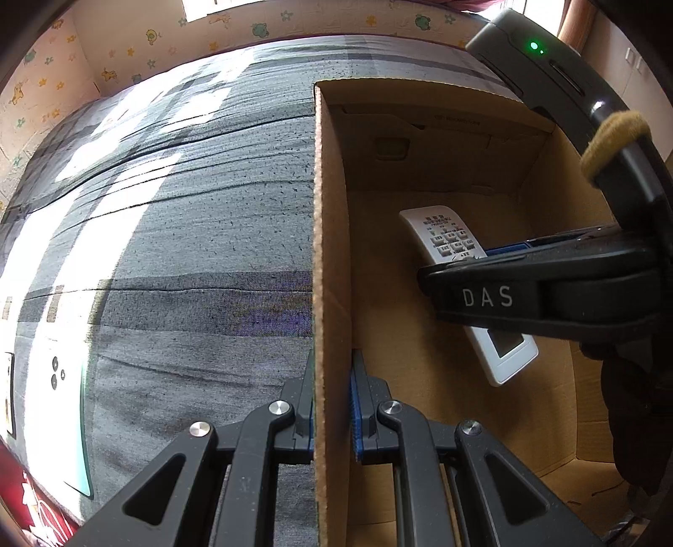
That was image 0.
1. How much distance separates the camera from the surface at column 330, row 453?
6.6 cm
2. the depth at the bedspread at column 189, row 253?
21.5 cm
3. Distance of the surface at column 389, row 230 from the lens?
21.1 cm
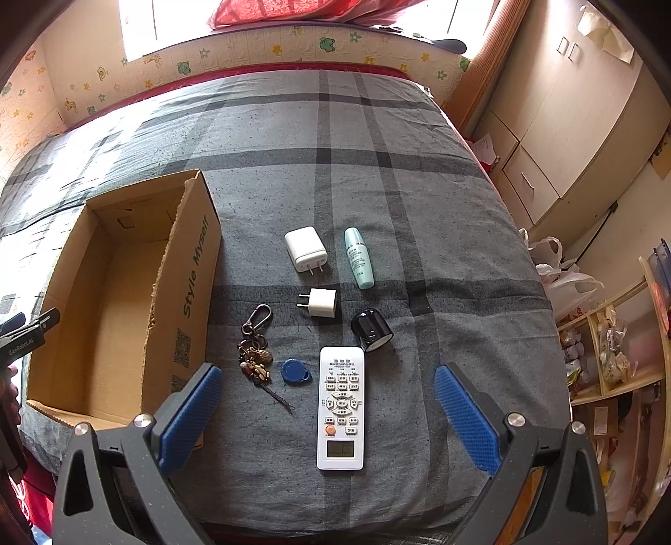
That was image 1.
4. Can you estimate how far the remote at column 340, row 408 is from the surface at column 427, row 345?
12.7 cm
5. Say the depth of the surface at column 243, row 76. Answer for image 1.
60.9 cm
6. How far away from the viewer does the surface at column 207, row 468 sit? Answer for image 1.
20.9 cm
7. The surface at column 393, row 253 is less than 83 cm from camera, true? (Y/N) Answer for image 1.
Y
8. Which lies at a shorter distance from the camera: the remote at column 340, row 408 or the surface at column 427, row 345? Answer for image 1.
The remote at column 340, row 408
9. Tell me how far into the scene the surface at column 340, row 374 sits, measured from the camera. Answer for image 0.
8.9 cm
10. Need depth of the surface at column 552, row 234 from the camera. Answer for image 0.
17.6 cm
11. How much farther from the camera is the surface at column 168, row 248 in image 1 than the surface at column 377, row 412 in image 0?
11.9 cm
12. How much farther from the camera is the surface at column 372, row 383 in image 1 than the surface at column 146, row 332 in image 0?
8.6 cm
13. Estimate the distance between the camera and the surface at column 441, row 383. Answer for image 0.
16.3 cm
